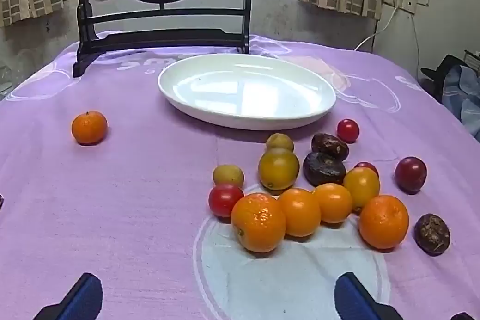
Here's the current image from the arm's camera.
[request] If you measured straight from the orange at (258, 217) to the white plate at (225, 89) with a ruler, what would you get?
A: 13 cm
B: 19 cm
C: 28 cm
[reply] C: 28 cm
[request] Let's figure out how wide the orange at (258, 217) is.
A: 4 cm
B: 6 cm
[reply] A: 4 cm
[request] How far back from the lens is the white plate at (225, 89)?
A: 41 cm
B: 24 cm
[reply] A: 41 cm
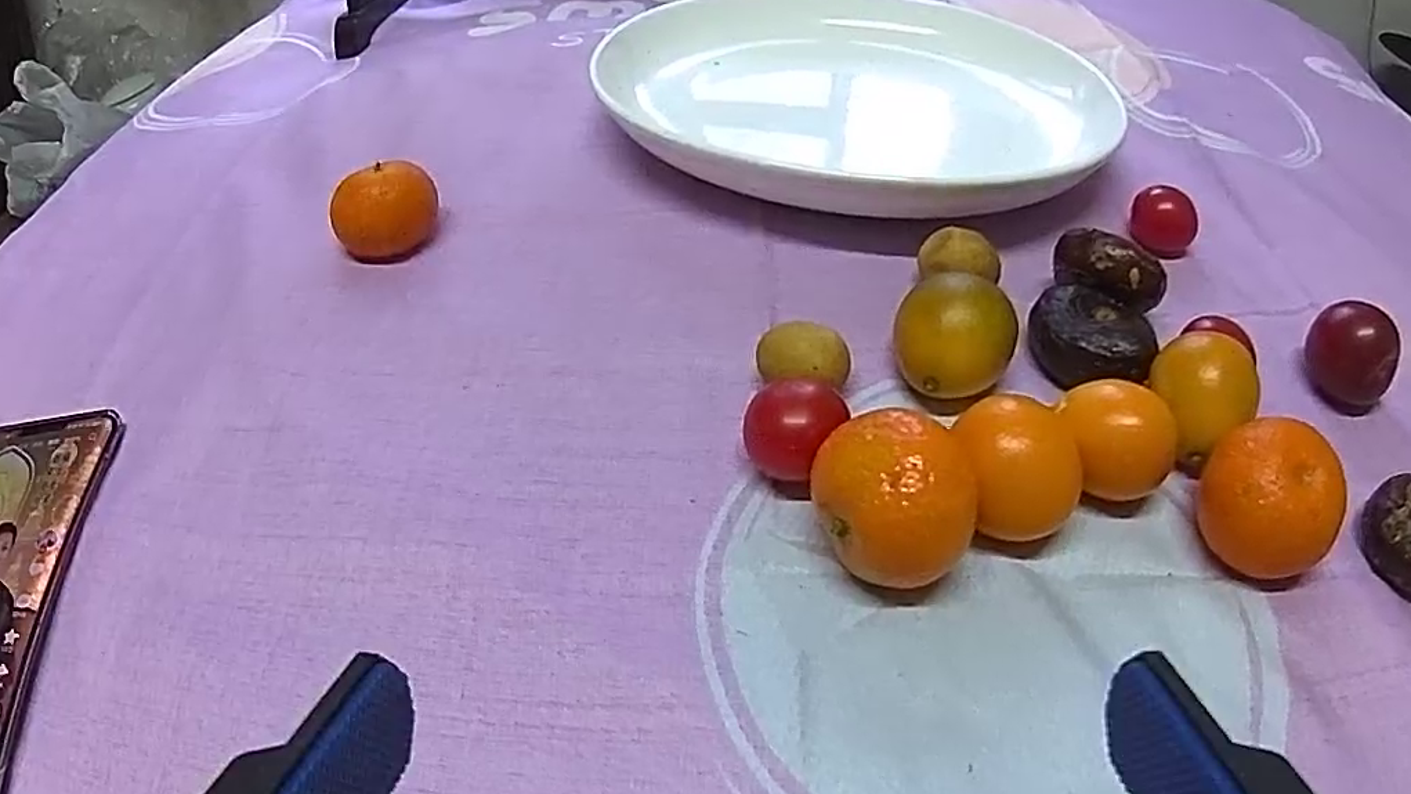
[request] If you measured straight from the orange at (889, 480) to the white plate at (796, 93) with a ruler, what would you get?
A: 3 cm
B: 6 cm
C: 13 cm
D: 28 cm
[reply] D: 28 cm
[request] How far back from the lens is the orange at (889, 480)?
A: 29 cm
B: 19 cm
[reply] B: 19 cm
